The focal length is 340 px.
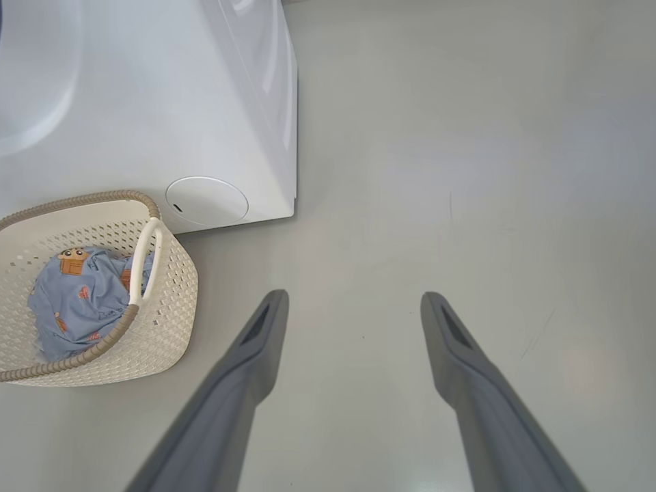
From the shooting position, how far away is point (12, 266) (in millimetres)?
482

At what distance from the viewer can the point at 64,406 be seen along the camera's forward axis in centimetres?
45.4

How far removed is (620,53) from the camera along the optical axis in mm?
587

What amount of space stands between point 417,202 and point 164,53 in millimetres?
363

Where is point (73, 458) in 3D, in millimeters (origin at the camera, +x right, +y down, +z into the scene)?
(-315, 264, 416)

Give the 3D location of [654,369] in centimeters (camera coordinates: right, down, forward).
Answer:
(35.2, 13.4, 33.5)

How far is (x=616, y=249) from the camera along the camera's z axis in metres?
0.408

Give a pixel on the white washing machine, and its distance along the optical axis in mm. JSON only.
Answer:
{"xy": [146, 102], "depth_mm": 337}

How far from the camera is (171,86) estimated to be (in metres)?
0.324

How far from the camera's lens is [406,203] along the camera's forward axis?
50.5 cm

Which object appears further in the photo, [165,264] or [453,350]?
[165,264]

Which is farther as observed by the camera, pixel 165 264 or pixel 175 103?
pixel 165 264

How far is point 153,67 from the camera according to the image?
30.7 centimetres

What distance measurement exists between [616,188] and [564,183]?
0.068m

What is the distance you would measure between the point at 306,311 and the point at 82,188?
1.080 ft

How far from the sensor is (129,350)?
0.360 metres

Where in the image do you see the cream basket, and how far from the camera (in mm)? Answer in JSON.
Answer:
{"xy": [176, 293], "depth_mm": 421}

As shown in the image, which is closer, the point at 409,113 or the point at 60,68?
the point at 60,68

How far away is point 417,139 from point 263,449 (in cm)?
50.7
